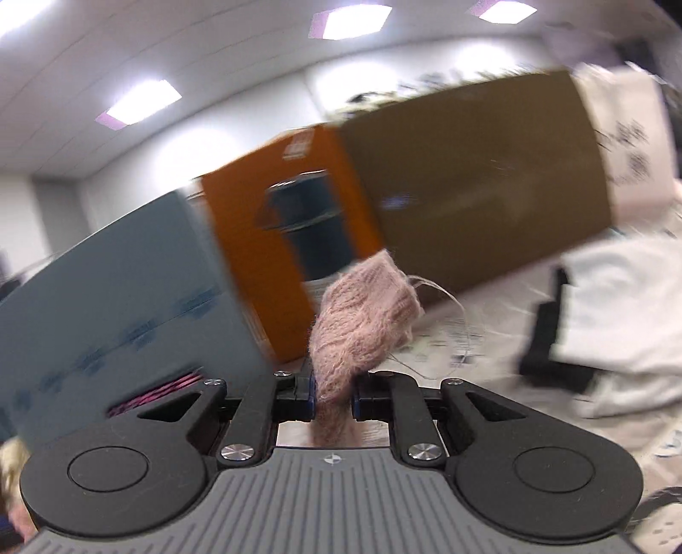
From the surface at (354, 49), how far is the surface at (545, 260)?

approx 408.1 centimetres

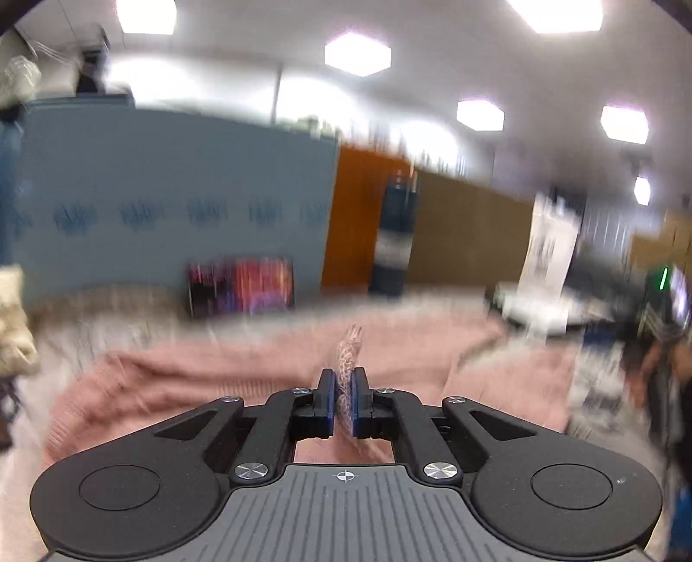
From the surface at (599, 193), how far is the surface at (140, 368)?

approx 721.0 centimetres

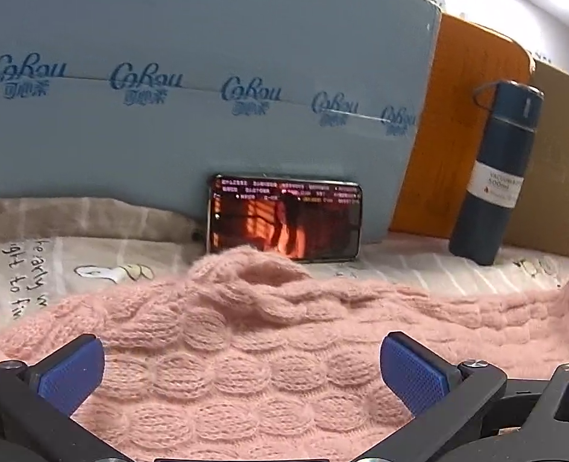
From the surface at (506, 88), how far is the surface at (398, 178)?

approx 17.4 centimetres

